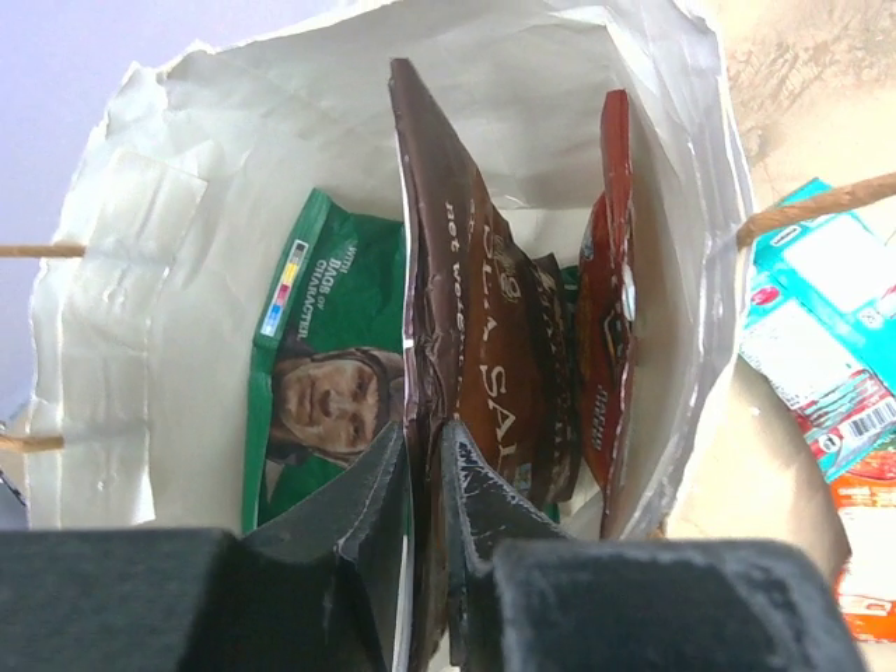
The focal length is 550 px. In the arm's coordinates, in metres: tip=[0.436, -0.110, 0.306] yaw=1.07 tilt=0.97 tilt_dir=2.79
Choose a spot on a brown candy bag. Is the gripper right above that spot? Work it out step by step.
Brown candy bag: pixel (486, 357)
Spot straight below the gripper: (519, 418)
Gap right in the image ≈ 0.013 m, after correcting for the viewing angle (in raw pixels, the point is left of the landing spot)
Gap up in the image ≈ 0.023 m
Image right, in the arm's axes = (cos(yaw), sin(yaw)) = (cos(1.07), sin(1.07)) = (0.480, 0.877)
Image up, in the arm's axes = (-sin(yaw), cos(yaw)) = (-0.877, 0.480)
Move = gap right × image right + gap up × image up = 0.013 × (0.480, 0.877) + 0.023 × (-0.877, 0.480) = (-0.014, 0.022) m
New position = tip + move = (0.436, -0.110) + (-0.014, 0.022) = (0.422, -0.088) m
Distance to move = √((-0.014)² + 0.022²) = 0.026 m
Lined up (within 0.02 m)? 0.026 ≥ 0.02, so no
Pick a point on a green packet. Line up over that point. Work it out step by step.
Green packet: pixel (328, 364)
Spot straight below the gripper: (519, 418)
Gap right in the image ≈ -0.102 m
Gap up in the image ≈ 0.033 m
Image right, in the arm's axes = (cos(yaw), sin(yaw)) = (cos(1.07), sin(1.07)) = (0.480, 0.877)
Image up, in the arm's axes = (-sin(yaw), cos(yaw)) = (-0.877, 0.480)
Move = gap right × image right + gap up × image up = -0.102 × (0.480, 0.877) + 0.033 × (-0.877, 0.480) = (-0.078, -0.074) m
New position = tip + move = (0.436, -0.110) + (-0.078, -0.074) = (0.358, -0.184) m
Distance to move = √((-0.078)² + (-0.074)²) = 0.108 m
Lined up before the move (within 0.02 m)? 0.108 ≥ 0.02, so no
